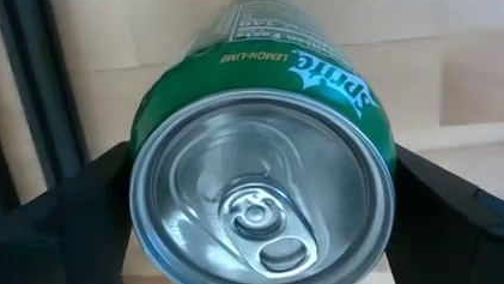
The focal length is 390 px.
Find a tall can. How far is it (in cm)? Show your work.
Pixel: (262, 142)
Opposite edges: (132, 147), (394, 147)
Span in the image = 394 - 132 = 262 px
Physical span ~ 5.4 cm
Depth = focal length * physical span / span in the image = 390 * 5.4 / 262 = 8.0 cm
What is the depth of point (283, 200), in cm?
7.8
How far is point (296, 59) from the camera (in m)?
0.08
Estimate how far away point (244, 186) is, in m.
0.08
